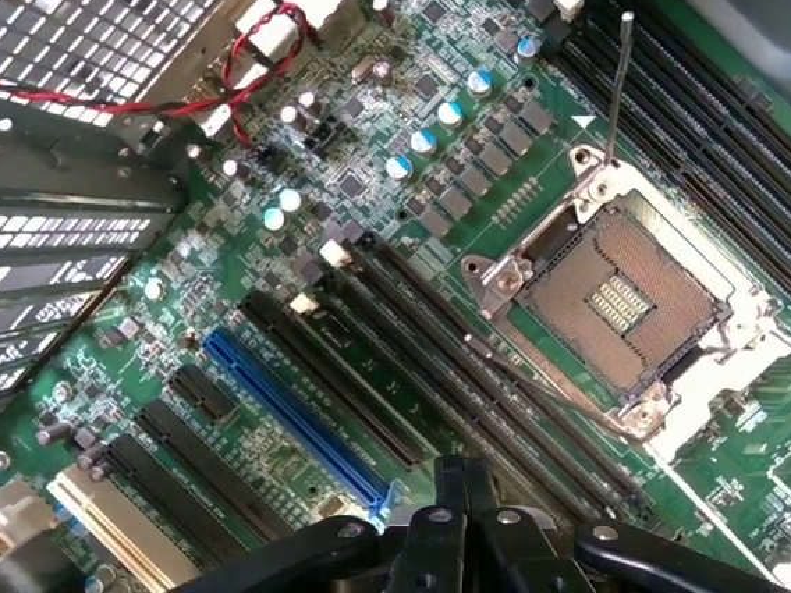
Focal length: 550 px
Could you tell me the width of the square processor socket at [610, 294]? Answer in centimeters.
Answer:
My estimate is 5.9 centimeters.
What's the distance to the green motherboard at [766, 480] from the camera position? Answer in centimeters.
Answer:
The green motherboard at [766, 480] sits about 20.2 centimeters away.
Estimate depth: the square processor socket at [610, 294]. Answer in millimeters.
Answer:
I'd estimate 201 millimeters.
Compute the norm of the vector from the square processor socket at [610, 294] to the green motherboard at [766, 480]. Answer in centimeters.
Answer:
approx 9.1 centimeters
